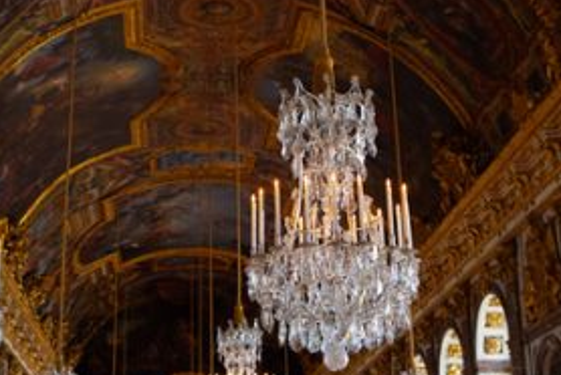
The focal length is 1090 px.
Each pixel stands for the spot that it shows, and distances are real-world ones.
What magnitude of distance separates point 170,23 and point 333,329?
11.3 meters

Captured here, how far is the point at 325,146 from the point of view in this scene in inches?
268

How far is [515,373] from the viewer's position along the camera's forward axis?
13.8 m

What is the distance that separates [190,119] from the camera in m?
21.3

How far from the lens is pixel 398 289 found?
6.72m

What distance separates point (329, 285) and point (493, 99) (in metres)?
9.16

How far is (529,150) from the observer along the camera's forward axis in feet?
44.0

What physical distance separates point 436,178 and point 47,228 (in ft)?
30.7

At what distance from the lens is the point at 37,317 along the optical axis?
25.1m

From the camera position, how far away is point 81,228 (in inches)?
989

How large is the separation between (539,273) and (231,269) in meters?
20.0

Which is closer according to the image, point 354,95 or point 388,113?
point 354,95

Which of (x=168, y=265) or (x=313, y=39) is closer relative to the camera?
(x=313, y=39)

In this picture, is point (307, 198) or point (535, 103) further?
point (535, 103)

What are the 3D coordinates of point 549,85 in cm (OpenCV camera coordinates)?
(317, -120, 1284)

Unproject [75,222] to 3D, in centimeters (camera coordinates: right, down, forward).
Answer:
(-459, 78, 2448)

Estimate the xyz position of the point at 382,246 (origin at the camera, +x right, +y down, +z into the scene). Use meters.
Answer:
(0.61, 0.35, 6.61)

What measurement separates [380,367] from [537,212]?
10.3 meters

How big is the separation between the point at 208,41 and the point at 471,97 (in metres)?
4.61

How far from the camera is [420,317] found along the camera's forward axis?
19.2m

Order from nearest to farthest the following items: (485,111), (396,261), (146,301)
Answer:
(396,261)
(485,111)
(146,301)

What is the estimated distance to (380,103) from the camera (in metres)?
18.0

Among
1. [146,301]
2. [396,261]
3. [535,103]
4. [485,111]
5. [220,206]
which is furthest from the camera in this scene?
[146,301]
